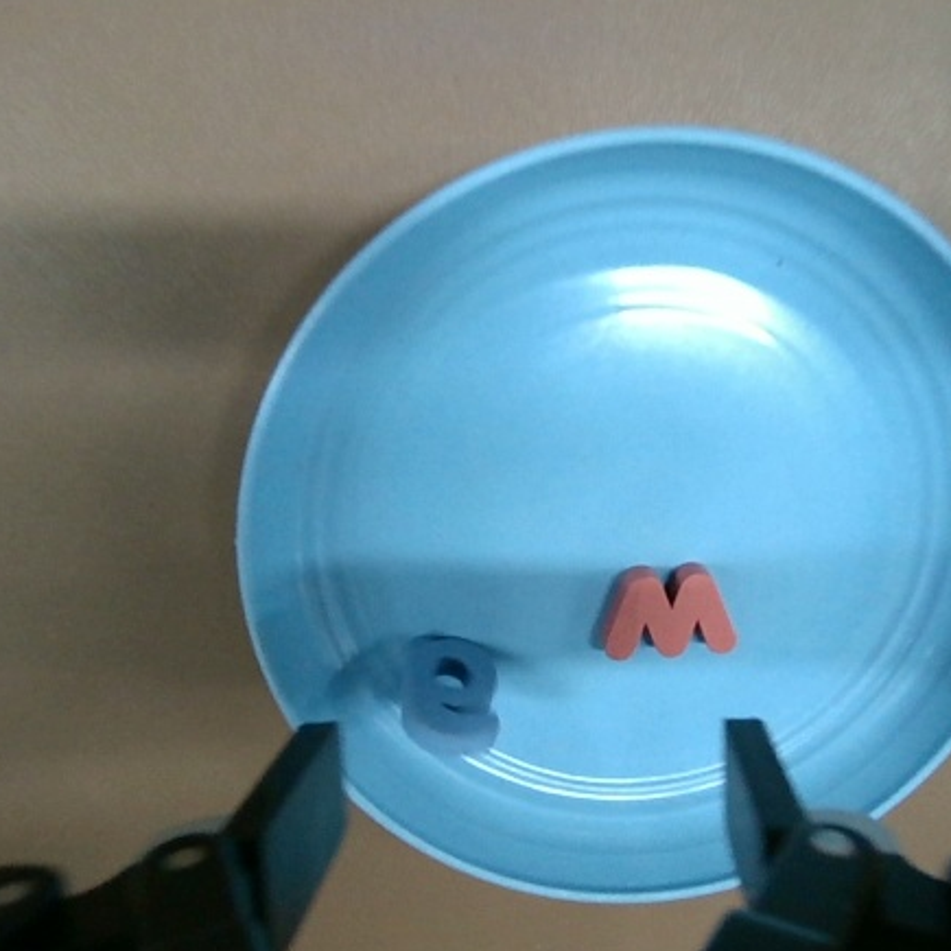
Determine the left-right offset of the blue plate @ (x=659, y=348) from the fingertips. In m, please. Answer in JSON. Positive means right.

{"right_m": 0.03}

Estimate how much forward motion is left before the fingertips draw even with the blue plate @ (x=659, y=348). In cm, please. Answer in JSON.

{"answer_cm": 6}

